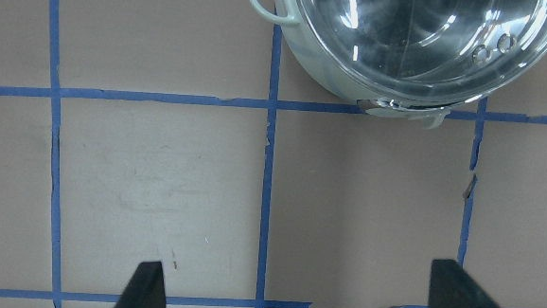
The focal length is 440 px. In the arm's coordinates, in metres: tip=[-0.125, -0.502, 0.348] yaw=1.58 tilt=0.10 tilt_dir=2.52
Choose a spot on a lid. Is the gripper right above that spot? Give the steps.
Lid: at (419, 41)
Where the gripper would land: (263, 161)
Gap right in the image ≈ 0.155 m
Gap up in the image ≈ 0.124 m
Image right, in the arm's axes = (cos(yaw), sin(yaw)) = (cos(1.58), sin(1.58)) = (-0.009, 1.000)
Image up, in the arm's axes = (-sin(yaw), cos(yaw)) = (-1.000, -0.009)
Move = gap right × image right + gap up × image up = 0.155 × (-0.009, 1.000) + 0.124 × (-1.000, -0.009) = (-0.125, 0.154) m
Target = tip + move = (-0.125, -0.502) + (-0.125, 0.154) = (-0.250, -0.348) m
Distance to move = √((-0.125)² + 0.154²) = 0.198 m
Lined up (within 0.02 m)? 0.198 ≥ 0.02, so no
